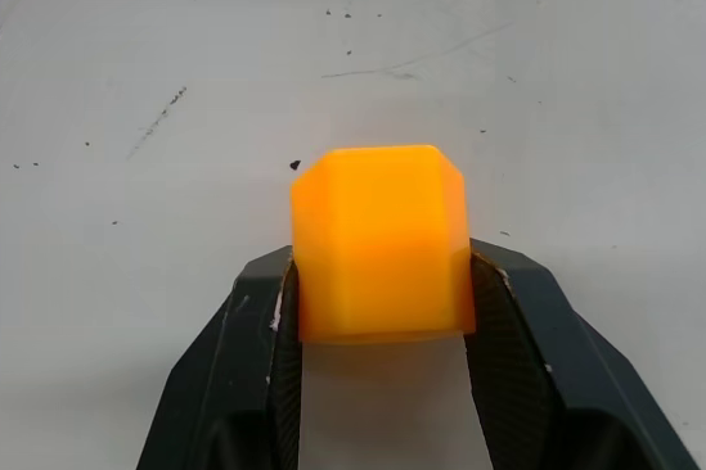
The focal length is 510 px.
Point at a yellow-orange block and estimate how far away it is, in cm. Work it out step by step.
Pixel: (383, 239)
Edge pixels: (375, 147), (387, 342)
Span in the image = sqrt((387 - 375)^2 + (342 - 147)^2) = 195 px
True span ≈ 3.2 cm
Depth = focal length * true span / span in the image = 510 * 3.2 / 195 = 8.4 cm
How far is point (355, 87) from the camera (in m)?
0.114
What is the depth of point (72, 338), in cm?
9.7
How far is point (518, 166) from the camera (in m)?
0.108
